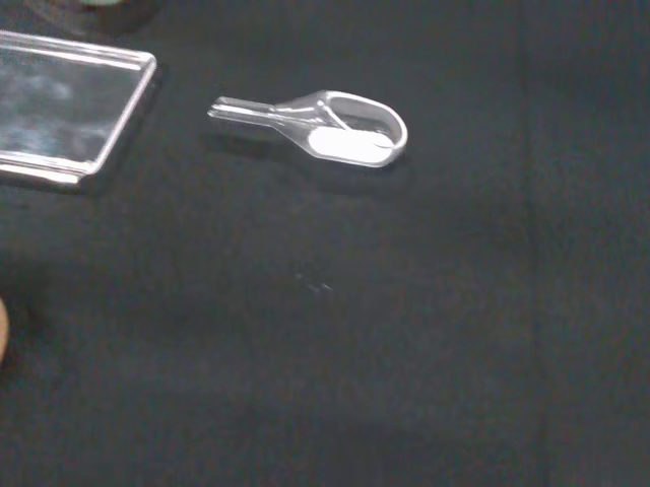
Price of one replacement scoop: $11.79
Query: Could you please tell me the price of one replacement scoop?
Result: One replacement scoop costs $11.79.
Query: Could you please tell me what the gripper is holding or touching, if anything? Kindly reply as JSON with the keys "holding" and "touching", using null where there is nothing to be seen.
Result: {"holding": null, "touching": null}
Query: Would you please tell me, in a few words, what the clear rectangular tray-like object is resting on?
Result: A dark, cloth-like surface
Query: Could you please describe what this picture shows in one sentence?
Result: A clear, scoop-shaped object with a narrow stem lies on a dark surface near a clear rectangular tray-like item that is partly out of view on the left.
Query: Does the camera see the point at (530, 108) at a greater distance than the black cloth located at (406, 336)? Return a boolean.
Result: True
